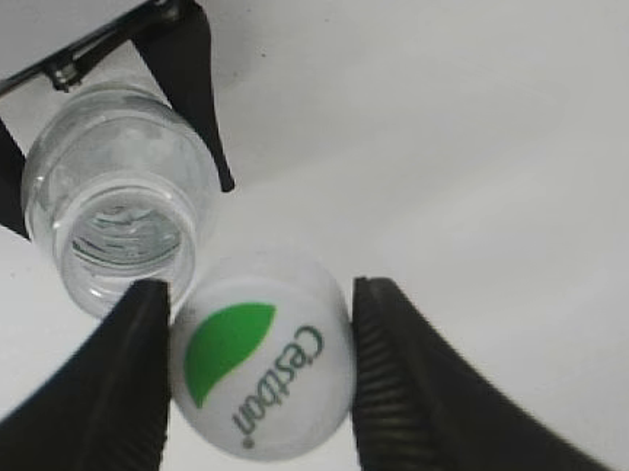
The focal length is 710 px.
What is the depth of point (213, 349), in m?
0.12
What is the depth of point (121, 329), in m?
0.10
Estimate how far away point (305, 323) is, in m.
0.11
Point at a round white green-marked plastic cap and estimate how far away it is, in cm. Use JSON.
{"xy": [259, 371], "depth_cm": 11.5}
